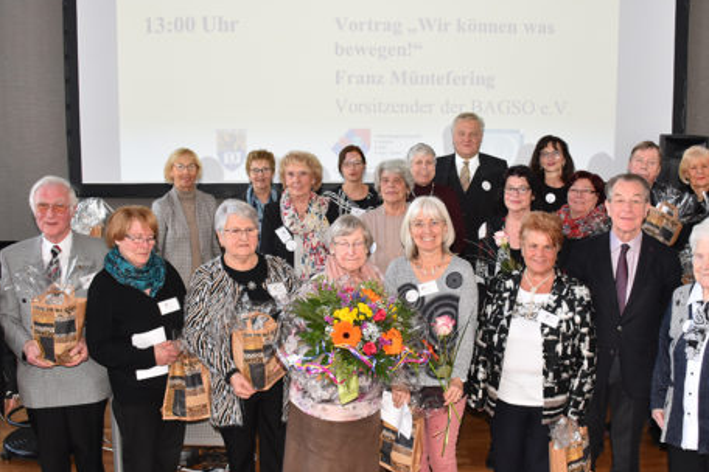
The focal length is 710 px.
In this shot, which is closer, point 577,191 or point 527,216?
point 527,216

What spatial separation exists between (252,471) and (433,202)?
1.51m

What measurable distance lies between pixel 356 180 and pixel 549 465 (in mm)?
2049

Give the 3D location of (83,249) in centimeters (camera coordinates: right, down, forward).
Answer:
(-127, 6, 335)

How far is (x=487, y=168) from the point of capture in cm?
466

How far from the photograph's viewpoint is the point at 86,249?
11.0ft

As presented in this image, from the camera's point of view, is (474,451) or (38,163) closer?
(474,451)

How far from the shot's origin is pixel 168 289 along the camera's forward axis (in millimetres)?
3214

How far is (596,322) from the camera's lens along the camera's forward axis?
3.22m

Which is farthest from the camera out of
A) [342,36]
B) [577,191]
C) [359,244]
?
[342,36]

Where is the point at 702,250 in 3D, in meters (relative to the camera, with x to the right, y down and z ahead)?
(1.34, 0.06, 2.70)

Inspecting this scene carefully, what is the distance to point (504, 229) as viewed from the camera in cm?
385

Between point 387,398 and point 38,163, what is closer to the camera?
point 387,398

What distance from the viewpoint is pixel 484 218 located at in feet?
15.3

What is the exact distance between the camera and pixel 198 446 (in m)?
4.40

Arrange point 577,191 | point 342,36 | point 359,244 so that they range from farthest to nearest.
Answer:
1. point 342,36
2. point 577,191
3. point 359,244

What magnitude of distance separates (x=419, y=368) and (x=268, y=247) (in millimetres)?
1478

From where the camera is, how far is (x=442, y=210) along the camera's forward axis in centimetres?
317

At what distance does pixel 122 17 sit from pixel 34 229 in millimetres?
2024

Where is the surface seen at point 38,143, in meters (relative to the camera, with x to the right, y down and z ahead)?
(-2.78, -0.81, 6.32)

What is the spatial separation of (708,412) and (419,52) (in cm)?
409

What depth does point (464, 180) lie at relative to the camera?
4.69 meters

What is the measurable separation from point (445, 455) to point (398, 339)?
850 millimetres
